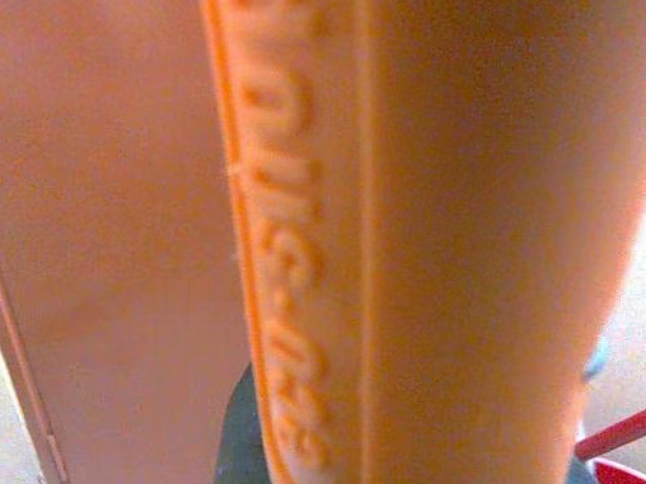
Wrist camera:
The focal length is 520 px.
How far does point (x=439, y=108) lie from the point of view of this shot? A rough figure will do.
I'd estimate 0.05m.
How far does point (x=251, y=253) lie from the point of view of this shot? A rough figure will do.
I'd estimate 0.06m.
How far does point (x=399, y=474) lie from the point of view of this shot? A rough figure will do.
I'd estimate 0.06m.
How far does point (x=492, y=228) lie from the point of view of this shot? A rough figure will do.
I'd estimate 0.05m.
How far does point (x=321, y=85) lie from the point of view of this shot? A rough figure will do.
I'd estimate 0.05m.
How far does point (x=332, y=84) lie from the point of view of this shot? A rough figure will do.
I'd estimate 0.05m.
